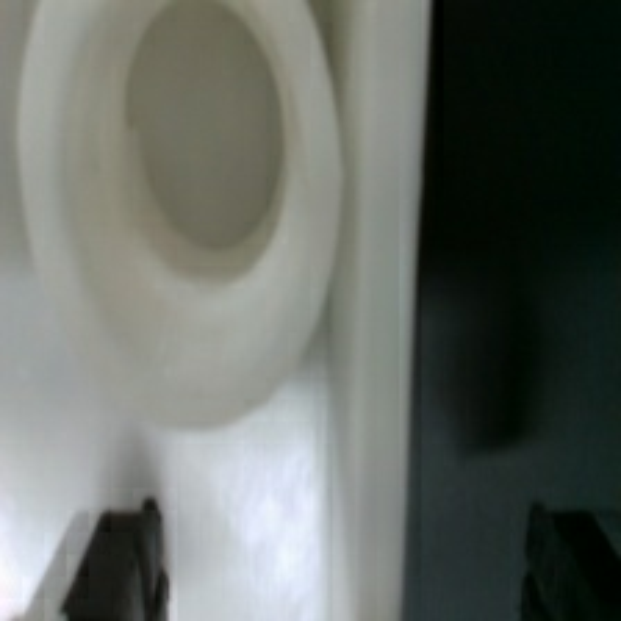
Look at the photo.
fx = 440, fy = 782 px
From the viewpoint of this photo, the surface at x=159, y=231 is 0.077 m away.
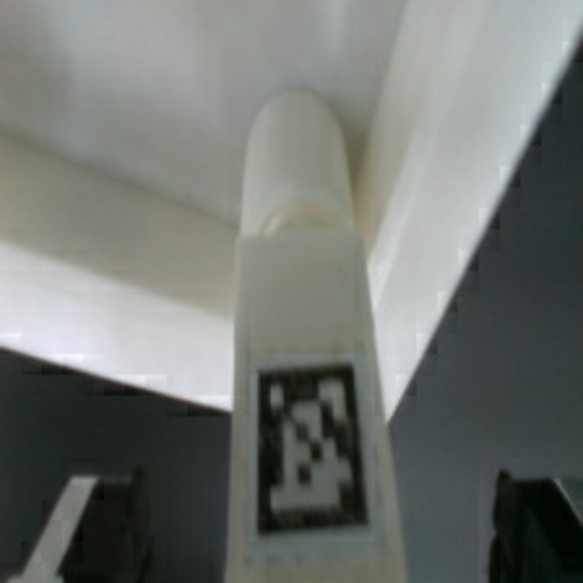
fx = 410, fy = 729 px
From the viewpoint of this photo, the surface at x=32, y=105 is 0.120 m away.
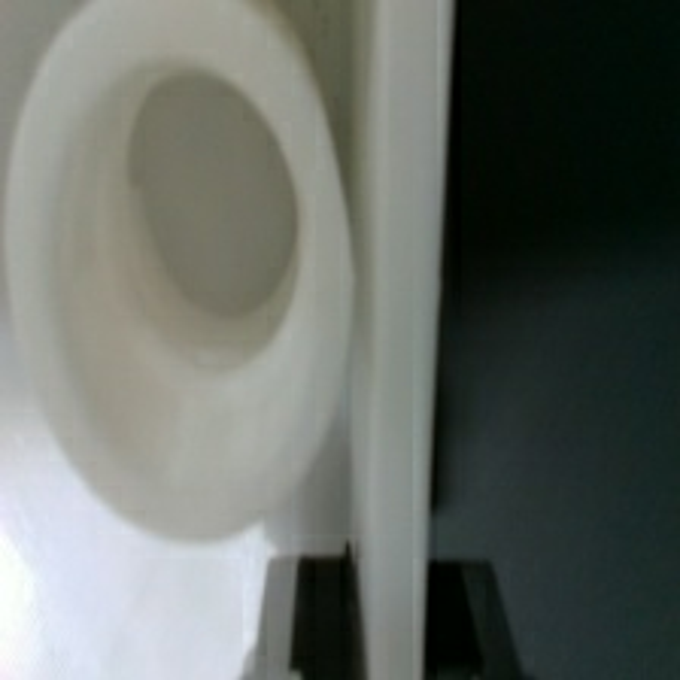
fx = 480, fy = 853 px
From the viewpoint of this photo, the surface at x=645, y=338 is 0.101 m away.
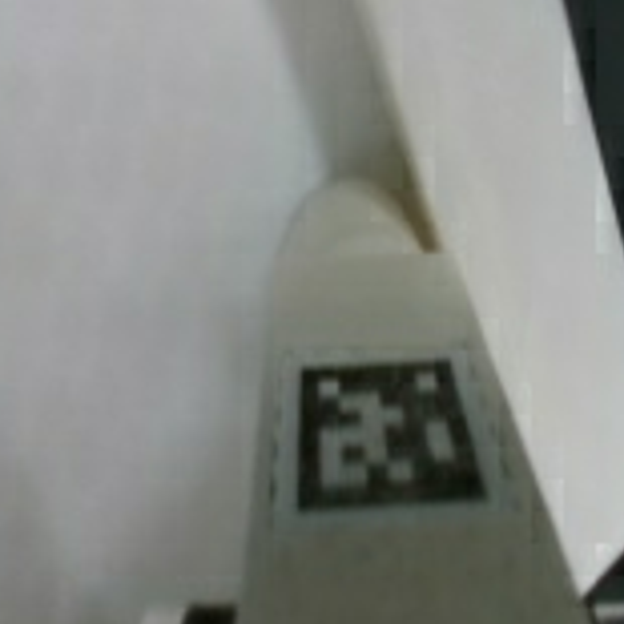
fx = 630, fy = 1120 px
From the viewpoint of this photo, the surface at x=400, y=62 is 0.099 m away.
